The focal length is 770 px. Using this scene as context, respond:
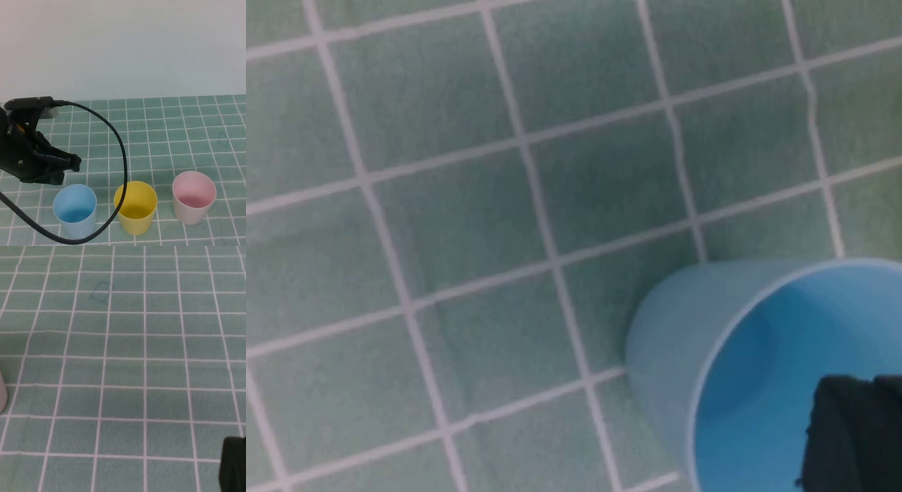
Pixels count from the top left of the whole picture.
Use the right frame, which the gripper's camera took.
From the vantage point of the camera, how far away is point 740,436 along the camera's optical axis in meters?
0.27

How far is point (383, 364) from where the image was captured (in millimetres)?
269

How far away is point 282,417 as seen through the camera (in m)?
0.26

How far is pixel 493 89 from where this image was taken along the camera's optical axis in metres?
0.27

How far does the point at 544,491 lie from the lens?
27.3 centimetres

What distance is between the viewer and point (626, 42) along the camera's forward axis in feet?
0.88

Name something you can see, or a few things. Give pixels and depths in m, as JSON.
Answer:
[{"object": "blue cup", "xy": [776, 374], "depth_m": 0.275}]

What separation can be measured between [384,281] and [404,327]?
0.02 m

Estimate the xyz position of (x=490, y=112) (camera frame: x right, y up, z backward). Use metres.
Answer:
(-0.029, 0.046, -0.267)

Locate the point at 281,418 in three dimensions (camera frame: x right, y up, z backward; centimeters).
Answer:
(-9.9, -5.9, -26.4)

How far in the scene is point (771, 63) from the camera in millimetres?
274

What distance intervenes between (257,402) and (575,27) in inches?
6.58

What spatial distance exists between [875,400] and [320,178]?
0.21m

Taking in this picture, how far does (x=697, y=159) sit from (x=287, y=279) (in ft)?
0.49

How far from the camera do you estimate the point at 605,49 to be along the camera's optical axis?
267 millimetres
